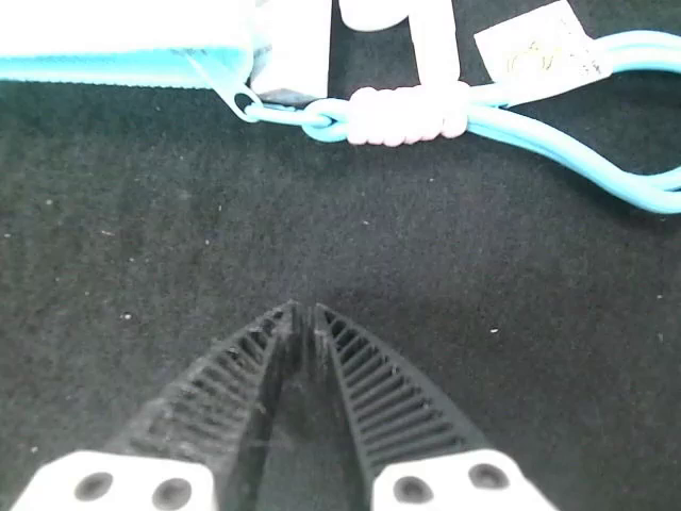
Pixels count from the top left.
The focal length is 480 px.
The distance from the camera to the pink knot at (411, 114) is 13.8 cm.
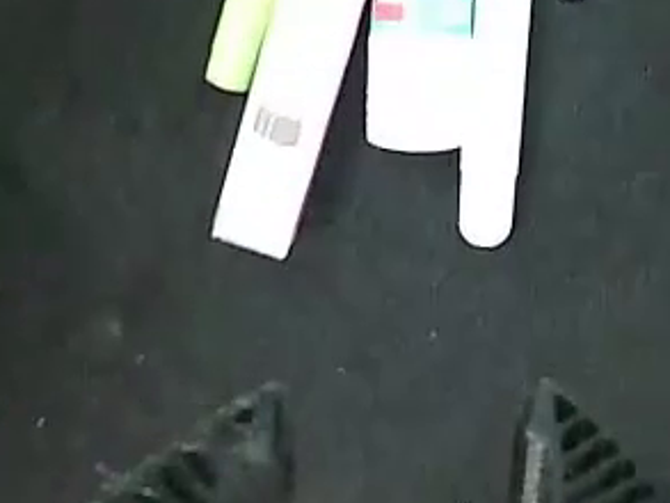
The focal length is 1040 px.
The distance from the camera to the white eraser at (286, 110) is 21.1 cm.
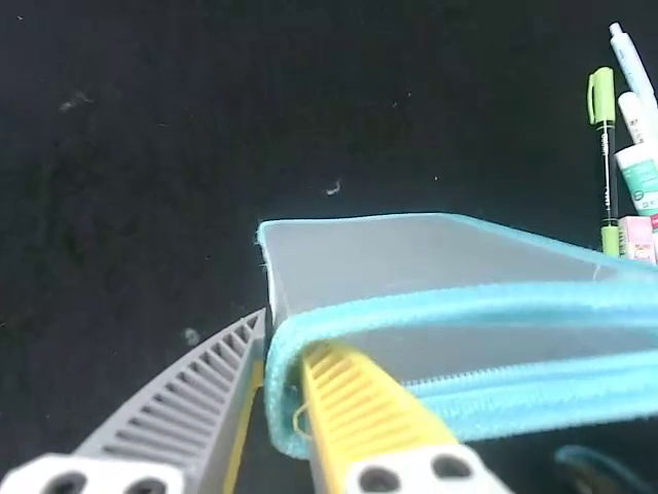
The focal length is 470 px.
The distance from the camera to pixel (185, 80) is 33.3 cm.
